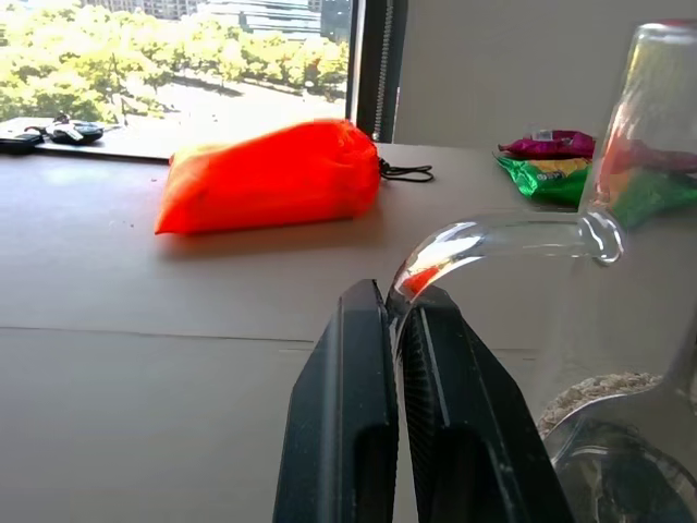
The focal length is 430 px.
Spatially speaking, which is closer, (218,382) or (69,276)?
(218,382)

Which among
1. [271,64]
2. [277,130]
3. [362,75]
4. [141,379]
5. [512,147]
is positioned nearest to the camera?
[141,379]

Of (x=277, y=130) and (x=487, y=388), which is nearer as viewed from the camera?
(x=487, y=388)

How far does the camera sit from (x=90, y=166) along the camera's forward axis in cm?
41.8

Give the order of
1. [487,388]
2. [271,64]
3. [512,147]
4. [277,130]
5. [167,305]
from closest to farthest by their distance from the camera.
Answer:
[487,388] < [167,305] < [277,130] < [512,147] < [271,64]

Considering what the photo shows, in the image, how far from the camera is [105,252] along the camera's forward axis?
0.273 m

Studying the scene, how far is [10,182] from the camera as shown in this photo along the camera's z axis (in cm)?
36.2

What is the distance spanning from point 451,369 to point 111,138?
53.6 centimetres

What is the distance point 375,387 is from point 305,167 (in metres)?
0.265

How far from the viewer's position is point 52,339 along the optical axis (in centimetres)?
19.8

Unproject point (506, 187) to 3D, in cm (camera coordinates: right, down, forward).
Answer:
(16.4, -7.8, 44.8)

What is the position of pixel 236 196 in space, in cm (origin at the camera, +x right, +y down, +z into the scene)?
(-7.7, -4.5, 29.0)

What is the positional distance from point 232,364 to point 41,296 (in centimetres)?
11.8

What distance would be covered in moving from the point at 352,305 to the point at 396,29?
26.90 inches

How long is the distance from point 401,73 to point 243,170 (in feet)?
1.525

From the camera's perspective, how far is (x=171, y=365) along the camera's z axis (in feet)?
0.629

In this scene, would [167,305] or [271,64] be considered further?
[271,64]

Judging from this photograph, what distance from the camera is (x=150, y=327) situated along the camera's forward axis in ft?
0.696

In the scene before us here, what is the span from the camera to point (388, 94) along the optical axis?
2.221ft

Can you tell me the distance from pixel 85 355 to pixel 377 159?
0.240 metres

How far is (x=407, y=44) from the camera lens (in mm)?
651

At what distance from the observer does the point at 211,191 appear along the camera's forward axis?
0.283 m

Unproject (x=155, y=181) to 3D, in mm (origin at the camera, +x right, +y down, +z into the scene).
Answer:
(-179, -75, 391)
